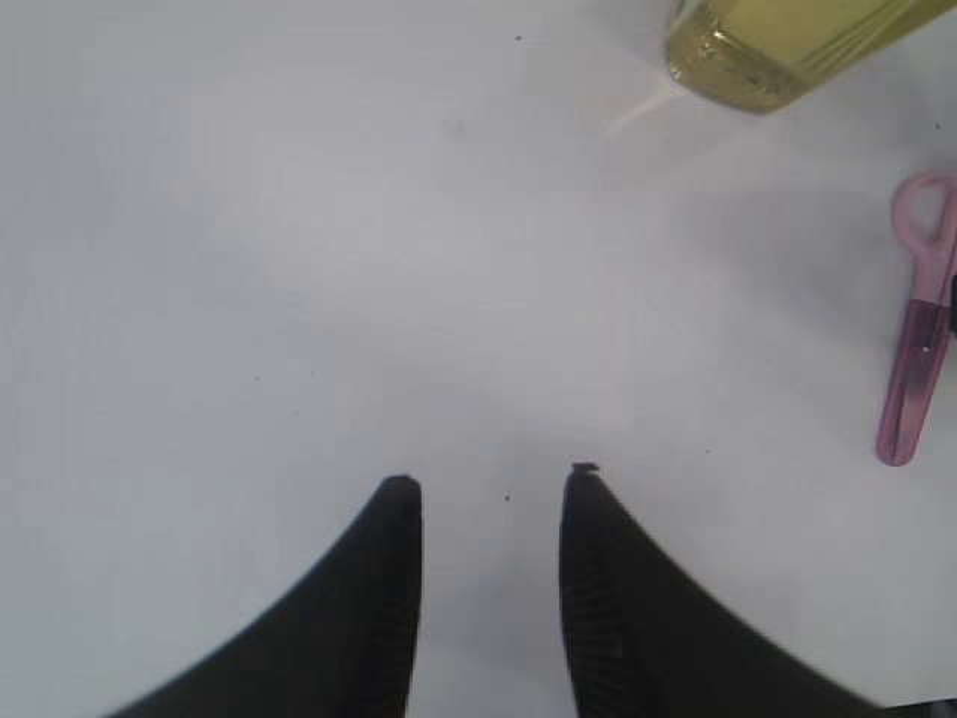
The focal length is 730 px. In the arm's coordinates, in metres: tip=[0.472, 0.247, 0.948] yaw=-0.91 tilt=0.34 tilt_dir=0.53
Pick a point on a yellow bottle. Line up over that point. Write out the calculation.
Yellow bottle: pixel (776, 45)
Spot straight below the gripper: (466, 397)
Error right in the image ≈ 0.106 m
Error up in the image ≈ 0.129 m
Image right, in the arm's axes = (cos(yaw), sin(yaw)) = (cos(-0.91), sin(-0.91)) = (0.614, -0.790)
Image up, in the arm's axes = (-sin(yaw), cos(yaw)) = (0.790, 0.614)
Move = error right · image right + error up · image up = 0.106 · (0.614, -0.790) + 0.129 · (0.790, 0.614) = (0.167, -0.005) m
Goal = tip + move = (0.472, 0.247) + (0.167, -0.005) = (0.639, 0.242) m
Distance to move = √(0.167² + (-0.005)²) = 0.167 m
Already lined up (within 0.02 m)? 0.167 ≥ 0.02, so no
